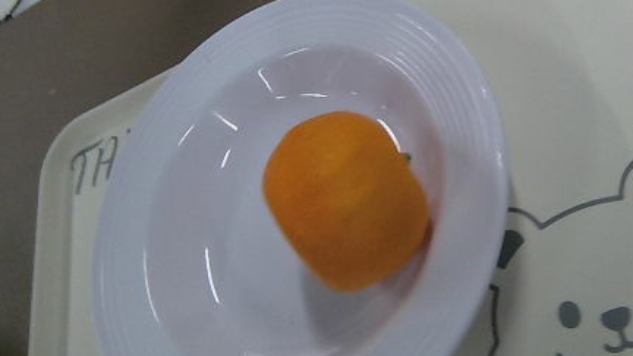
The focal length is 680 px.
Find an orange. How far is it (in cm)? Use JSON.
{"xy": [345, 195], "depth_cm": 24.5}
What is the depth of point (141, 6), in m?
0.45
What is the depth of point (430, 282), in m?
0.24
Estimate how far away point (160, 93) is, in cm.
34.6
